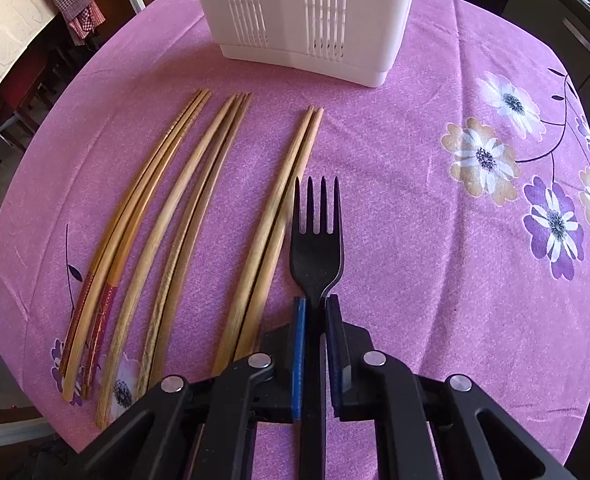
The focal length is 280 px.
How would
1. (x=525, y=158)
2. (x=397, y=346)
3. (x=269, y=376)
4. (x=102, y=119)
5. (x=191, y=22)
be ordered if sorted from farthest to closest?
(x=191, y=22) > (x=102, y=119) > (x=525, y=158) > (x=397, y=346) > (x=269, y=376)

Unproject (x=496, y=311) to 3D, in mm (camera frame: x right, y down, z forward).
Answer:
(110, 40, 120)

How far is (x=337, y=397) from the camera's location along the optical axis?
68mm

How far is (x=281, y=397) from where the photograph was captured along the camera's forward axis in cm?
7.0

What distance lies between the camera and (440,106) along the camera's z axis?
6.24 inches

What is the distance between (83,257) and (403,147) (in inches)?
8.71

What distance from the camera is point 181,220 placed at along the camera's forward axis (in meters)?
0.15

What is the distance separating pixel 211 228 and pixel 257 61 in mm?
135

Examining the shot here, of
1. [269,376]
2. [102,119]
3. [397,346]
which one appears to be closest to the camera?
[269,376]

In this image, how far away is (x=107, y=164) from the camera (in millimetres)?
170

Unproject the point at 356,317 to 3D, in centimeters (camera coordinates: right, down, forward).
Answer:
(2.9, 3.7, 12.8)

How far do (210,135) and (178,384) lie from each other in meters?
0.14

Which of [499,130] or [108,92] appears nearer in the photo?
[499,130]

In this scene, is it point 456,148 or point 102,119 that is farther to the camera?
point 102,119

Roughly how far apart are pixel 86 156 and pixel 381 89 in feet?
0.78

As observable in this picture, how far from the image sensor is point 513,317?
0.385ft

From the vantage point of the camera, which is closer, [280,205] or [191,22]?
[280,205]

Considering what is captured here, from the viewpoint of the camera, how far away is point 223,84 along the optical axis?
7.06 inches

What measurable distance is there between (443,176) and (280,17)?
0.14 metres

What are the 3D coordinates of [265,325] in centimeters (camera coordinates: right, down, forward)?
(-1.4, 4.1, 13.0)

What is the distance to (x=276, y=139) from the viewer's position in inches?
6.27

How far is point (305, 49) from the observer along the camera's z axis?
15.2cm

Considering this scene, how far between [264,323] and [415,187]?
0.356ft
